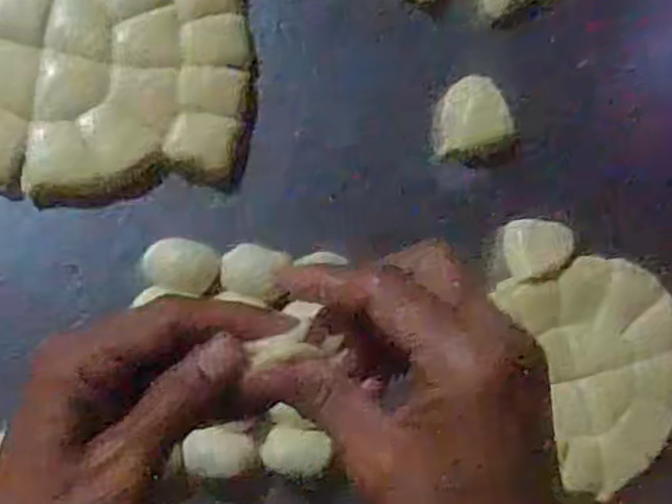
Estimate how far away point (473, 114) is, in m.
0.52
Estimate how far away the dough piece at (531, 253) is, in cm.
53.4
